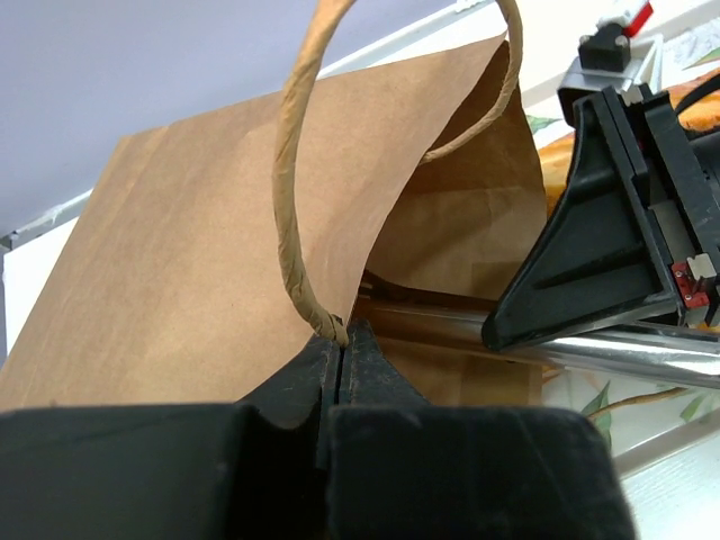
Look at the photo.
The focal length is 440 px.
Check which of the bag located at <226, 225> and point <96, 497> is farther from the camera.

The bag located at <226, 225>.

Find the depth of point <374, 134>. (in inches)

7in.

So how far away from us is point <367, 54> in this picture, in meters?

0.50m.

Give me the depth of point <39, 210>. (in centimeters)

51cm.

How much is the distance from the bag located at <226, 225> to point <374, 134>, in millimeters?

81mm.

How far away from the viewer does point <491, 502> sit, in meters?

0.03m.

